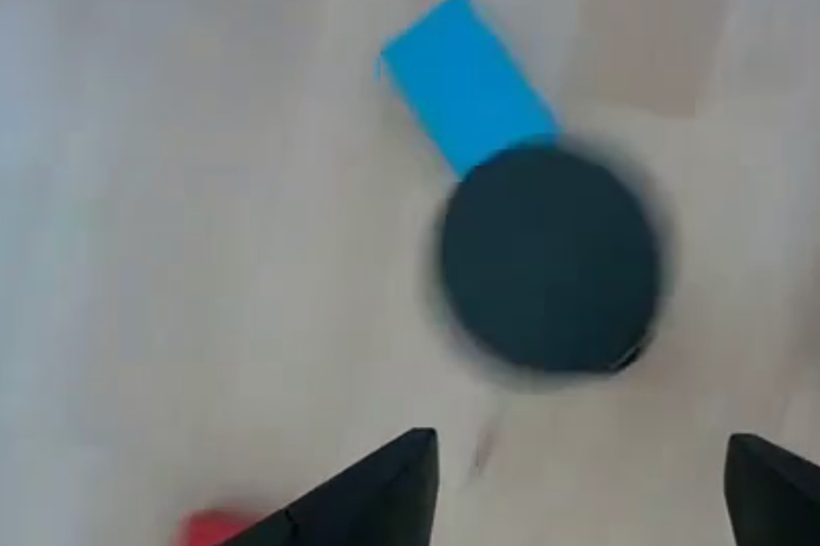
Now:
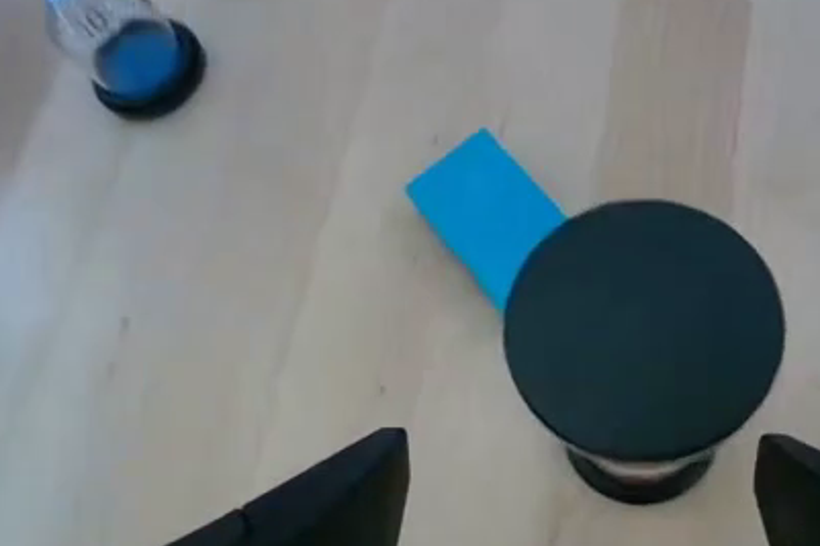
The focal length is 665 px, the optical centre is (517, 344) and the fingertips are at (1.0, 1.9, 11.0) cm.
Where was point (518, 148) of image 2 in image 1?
[493, 14]
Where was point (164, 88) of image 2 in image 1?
out of view
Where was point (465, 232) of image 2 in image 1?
[435, 107]
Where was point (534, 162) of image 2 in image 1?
[511, 30]
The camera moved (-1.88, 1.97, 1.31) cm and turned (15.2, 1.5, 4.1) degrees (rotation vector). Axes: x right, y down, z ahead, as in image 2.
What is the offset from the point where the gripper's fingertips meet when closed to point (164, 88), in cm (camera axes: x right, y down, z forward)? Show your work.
Same point in image 1: out of view, so can't triangulate
Depth by eye ≈ 26.0 cm
Right of the camera ≈ -14.0 cm
Down from the camera ≈ -10.1 cm
From the fingertips = (right, down, depth) - fingertips = (-14.0, -10.1, 26.0) - (1.0, 1.9, 11.0) = (-15.0, -12.0, 15.0) cm
Would closing now pinch that exact spot? no
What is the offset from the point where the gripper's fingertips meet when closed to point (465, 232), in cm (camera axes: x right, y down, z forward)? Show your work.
Same point in image 1: (435, 107)
Lens distortion: small
Without the rotation = (435, 107) rotated by (-15.2, -1.5, -4.1) degrees = (412, 299)
Parallax in y = 299 - 232 = 67 px
Pixels from centre = 299 - 344 = -45 px
Depth = (focal length × move down - pixels from centre × move ahead) / parallax = (665 × 1.97 - (-45) × 1.31) / 67 = (1310.05 - (-58.95)) / 67 = 1369 / 67 = 20.4 cm
Right of the camera = (x - centre x) × depth / focal length = (465 - 517) × 20.4 / 665 = -1.6 cm
Down from the camera = (y - centre y) × depth / focal length = (232 - 344) × 20.4 / 665 = -3.4 cm
From the fingertips = (right, down, depth) - fingertips = (-1.6, -3.4, 20.4) - (1.0, 1.9, 11.0) = (-2.6, -5.3, 9.4) cm
Would closing now pinch that exact spot? no
